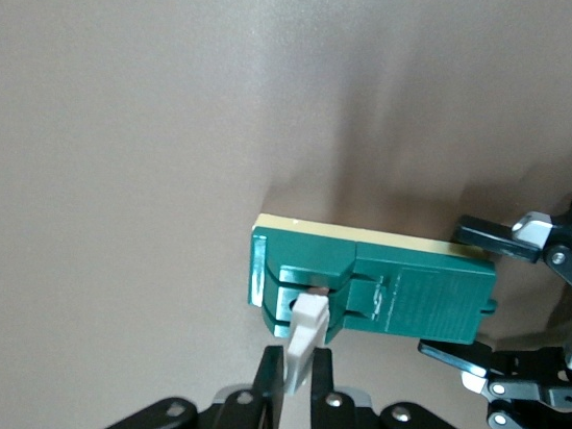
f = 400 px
Comparing pixel x=100, y=170 with pixel x=200, y=17, the nearer to the camera is pixel x=200, y=17.
Seen from the camera, pixel x=142, y=31 lies at a depth of 190 millimeters.
Between pixel x=379, y=220 and pixel x=345, y=413, the one closer to the camera is pixel x=345, y=413.
Along the camera's viewing axis, pixel x=7, y=335 is 273 millimeters out.
